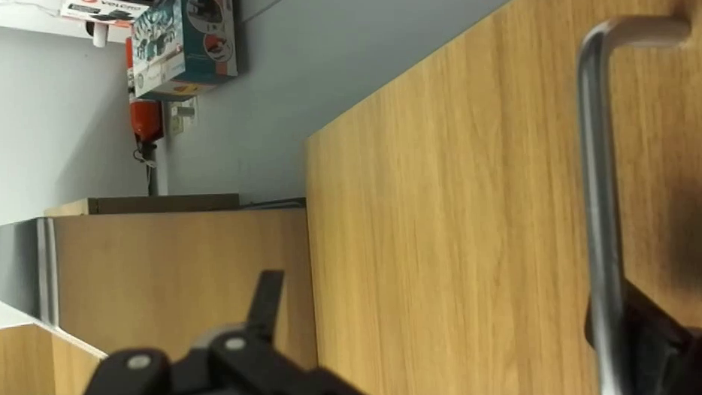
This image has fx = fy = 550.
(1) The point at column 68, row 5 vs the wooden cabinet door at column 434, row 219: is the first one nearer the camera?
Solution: No
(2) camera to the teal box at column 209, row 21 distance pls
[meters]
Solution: 1.23m
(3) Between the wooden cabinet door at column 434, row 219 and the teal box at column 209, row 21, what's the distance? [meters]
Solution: 0.99m
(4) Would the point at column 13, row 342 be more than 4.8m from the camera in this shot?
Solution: No
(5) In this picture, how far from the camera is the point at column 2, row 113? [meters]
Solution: 1.51m
